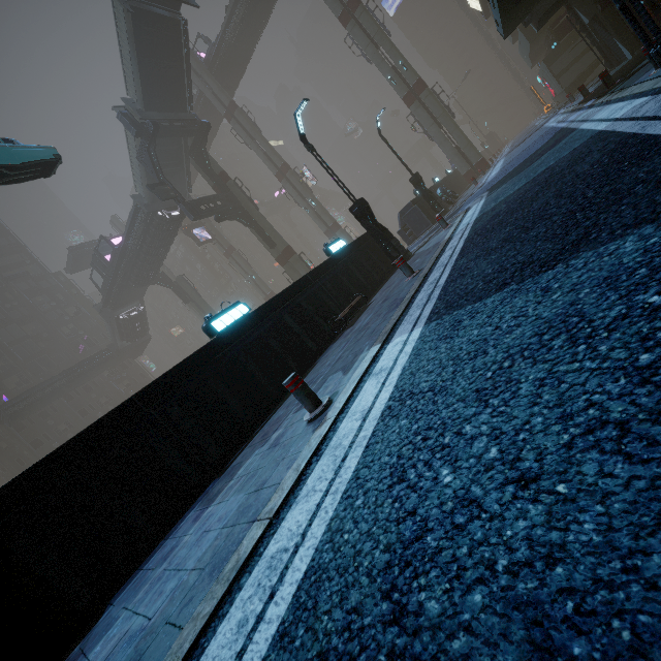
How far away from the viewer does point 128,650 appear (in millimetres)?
2674

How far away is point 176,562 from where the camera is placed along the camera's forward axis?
3592 mm

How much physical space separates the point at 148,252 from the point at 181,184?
767cm

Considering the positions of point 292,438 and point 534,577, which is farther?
point 292,438

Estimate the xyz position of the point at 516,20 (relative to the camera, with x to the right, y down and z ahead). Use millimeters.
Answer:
(6945, -11562, 12312)

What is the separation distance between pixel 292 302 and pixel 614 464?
8189mm

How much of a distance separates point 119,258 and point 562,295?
39601mm

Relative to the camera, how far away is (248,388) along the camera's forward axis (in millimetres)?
6891

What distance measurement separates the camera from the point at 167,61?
2472 centimetres

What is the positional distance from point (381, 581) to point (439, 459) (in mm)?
662

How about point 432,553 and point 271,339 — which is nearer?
point 432,553

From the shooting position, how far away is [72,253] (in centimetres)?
4703

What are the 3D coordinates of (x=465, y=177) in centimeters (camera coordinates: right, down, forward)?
(1280, -1456, 3138)

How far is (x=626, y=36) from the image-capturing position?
1380cm

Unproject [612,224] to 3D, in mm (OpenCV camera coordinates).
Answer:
(2239, -839, 2619)

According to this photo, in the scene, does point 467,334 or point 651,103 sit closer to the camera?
point 467,334

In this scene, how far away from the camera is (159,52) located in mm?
23953

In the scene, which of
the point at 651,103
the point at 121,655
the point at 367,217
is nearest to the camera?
the point at 121,655

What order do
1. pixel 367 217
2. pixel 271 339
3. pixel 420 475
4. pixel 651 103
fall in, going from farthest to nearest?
pixel 367 217 > pixel 271 339 > pixel 651 103 > pixel 420 475

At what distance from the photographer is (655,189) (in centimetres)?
258

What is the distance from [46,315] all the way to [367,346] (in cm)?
6280

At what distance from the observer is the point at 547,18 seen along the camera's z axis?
16125 millimetres

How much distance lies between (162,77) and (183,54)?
2.76 m
